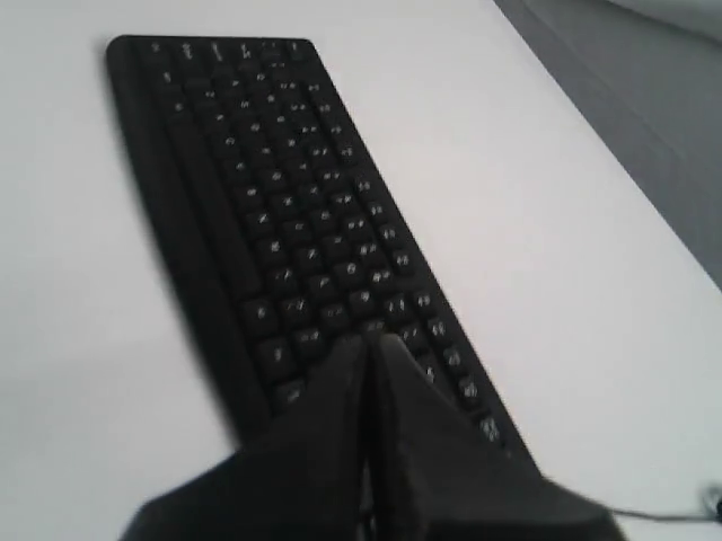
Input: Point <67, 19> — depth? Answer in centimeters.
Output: Looks like 35.0 cm.
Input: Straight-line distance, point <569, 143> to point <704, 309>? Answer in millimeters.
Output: roughly 181 mm
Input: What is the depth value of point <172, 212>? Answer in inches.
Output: It's roughly 11.6 in from the lens.
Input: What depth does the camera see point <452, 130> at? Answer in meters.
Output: 0.456 m.
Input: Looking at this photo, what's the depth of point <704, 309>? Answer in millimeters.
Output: Somewhere near 467 mm.
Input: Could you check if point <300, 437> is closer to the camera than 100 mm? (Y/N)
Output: Y
